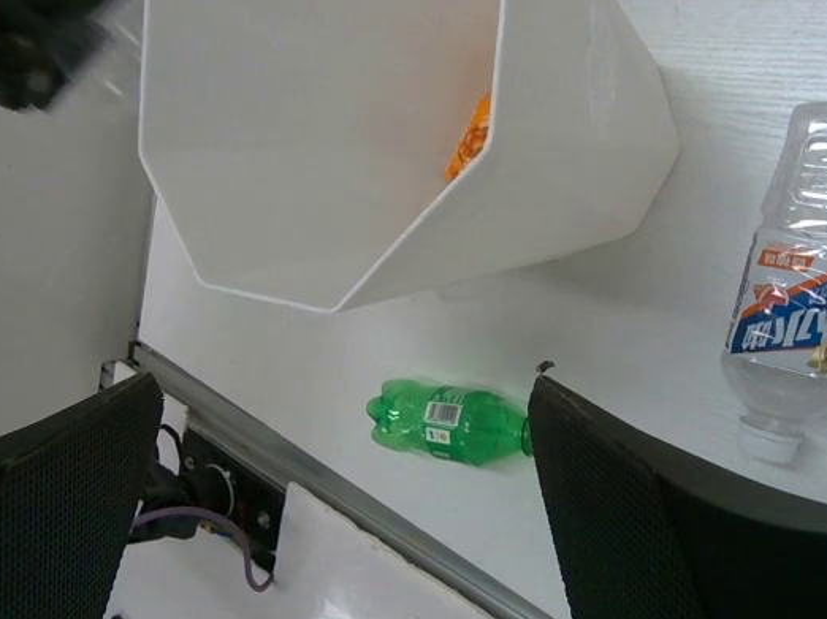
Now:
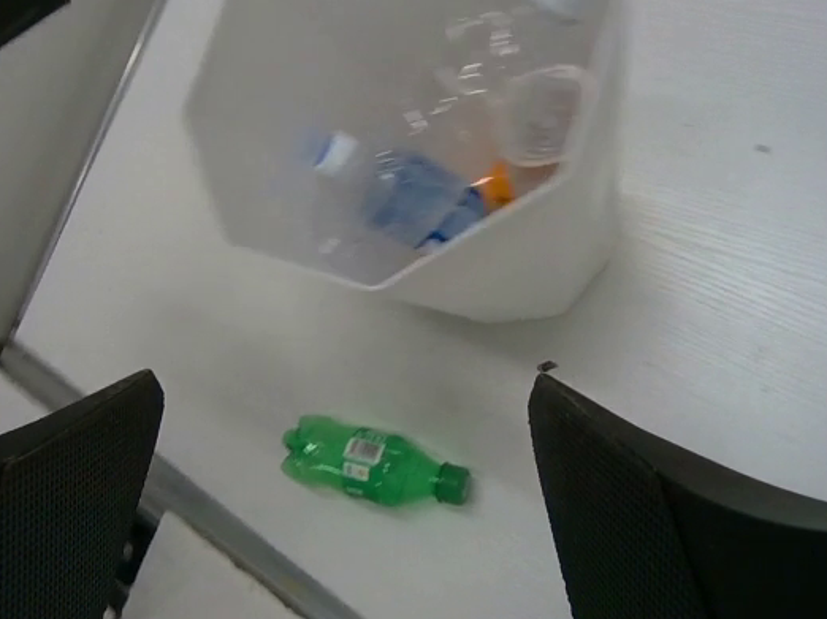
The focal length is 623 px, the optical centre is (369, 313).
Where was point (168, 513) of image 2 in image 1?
[292, 483]
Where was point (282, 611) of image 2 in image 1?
[406, 567]
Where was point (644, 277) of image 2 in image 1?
[727, 169]
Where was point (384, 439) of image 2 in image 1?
[462, 398]
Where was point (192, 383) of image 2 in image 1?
[287, 360]
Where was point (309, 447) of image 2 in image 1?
[393, 414]
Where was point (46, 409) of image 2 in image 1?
[177, 399]
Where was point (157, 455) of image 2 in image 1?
[273, 430]
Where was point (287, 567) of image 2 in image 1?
[403, 525]
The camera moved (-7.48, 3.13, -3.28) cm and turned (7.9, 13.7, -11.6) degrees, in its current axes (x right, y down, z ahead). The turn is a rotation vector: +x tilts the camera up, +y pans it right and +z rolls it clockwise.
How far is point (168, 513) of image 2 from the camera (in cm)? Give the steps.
Same point in image 1: (292, 483)
Lens distortion: small
Without the rotation = (292, 483) rotated by (-7.9, -13.7, 11.6) degrees = (79, 557)
Shift in x = 79 − 168 = -89 px
Pixels from centre = 79 − 369 = -290 px
Depth = (focal length × move right − pixels from centre × move ahead) ÷ shift = (623 × (-7.48) − (-290) × (-3.28)) ÷ (-89) = (-4660.04 − 951.2) ÷ (-89) = -5611.24 ÷ (-89) = 63.0 cm
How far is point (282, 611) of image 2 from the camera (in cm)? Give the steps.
Same point in image 1: (406, 567)
Lens distortion: small
Without the rotation = (406, 567) rotated by (-7.9, -13.7, 11.6) degrees = (187, 669)
Shift in x = 187 − 282 = -95 px
Pixels from centre = 187 − 369 = -182 px
Depth = (focal length × move right − pixels from centre × move ahead) ÷ shift = (623 × (-7.48) − (-182) × (-3.28)) ÷ (-95) = (-4660.04 − 596.96) ÷ (-95) = -5257 ÷ (-95) = 55.3 cm
